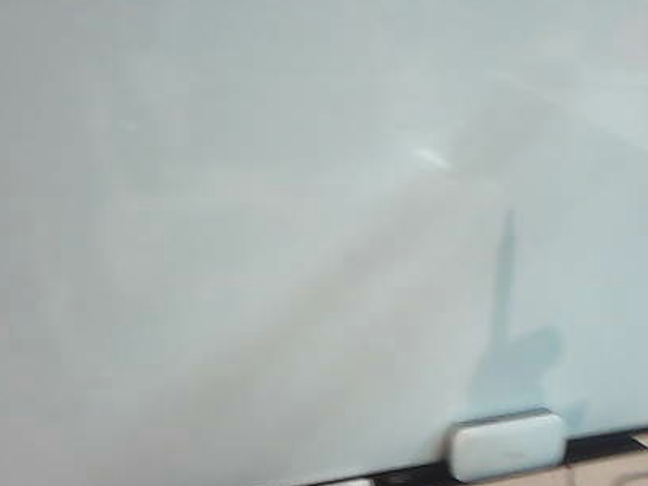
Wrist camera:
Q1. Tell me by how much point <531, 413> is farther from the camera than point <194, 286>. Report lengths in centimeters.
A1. around 13.1 cm

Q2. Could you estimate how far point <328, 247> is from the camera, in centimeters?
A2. around 64.8 cm

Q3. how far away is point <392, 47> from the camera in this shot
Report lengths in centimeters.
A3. around 58.9 cm

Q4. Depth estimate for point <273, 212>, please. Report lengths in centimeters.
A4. around 62.5 cm

